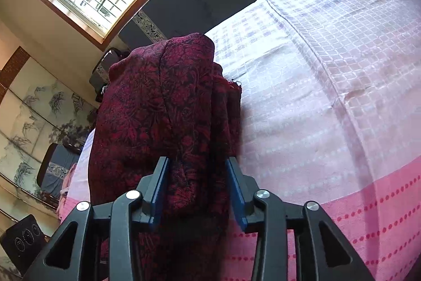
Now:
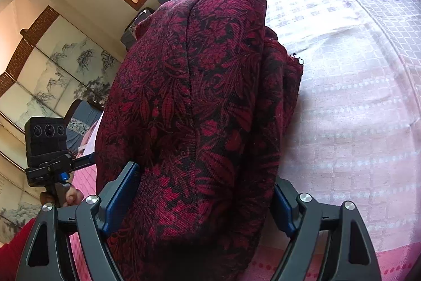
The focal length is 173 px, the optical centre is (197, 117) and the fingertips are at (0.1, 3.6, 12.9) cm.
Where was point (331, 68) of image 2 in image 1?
[264, 84]
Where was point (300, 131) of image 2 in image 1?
[243, 134]
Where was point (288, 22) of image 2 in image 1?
[232, 52]
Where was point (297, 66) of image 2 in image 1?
[237, 89]
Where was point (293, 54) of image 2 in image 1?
[235, 79]
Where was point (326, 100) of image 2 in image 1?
[260, 108]
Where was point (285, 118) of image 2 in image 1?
[232, 128]
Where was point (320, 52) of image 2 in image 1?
[255, 73]
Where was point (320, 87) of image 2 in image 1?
[255, 99]
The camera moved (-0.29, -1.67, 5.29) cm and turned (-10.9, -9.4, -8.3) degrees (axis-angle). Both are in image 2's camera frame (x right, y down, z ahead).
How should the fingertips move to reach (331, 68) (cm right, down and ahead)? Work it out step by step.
In image 1: (264, 84)
Lens distortion: too large to triangulate
Estimated depth ≈ 11.6 cm
Right of the camera ≈ 12.1 cm
Down from the camera ≈ -4.3 cm
From the fingertips = (right, down, depth) - fingertips = (12.1, -4.3, 11.6) - (0.1, 3.6, 12.9) = (12.0, -7.9, -1.3) cm
Between the fingers? no
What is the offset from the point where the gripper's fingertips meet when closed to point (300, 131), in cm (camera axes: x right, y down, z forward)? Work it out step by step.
In image 1: (243, 134)
Lens distortion: too large to triangulate
Estimated depth ≈ 11.5 cm
Right of the camera ≈ 7.9 cm
Down from the camera ≈ 1.1 cm
From the fingertips = (right, down, depth) - fingertips = (7.9, 1.1, 11.5) - (0.1, 3.6, 12.9) = (7.8, -2.5, -1.4) cm
Between the fingers? no
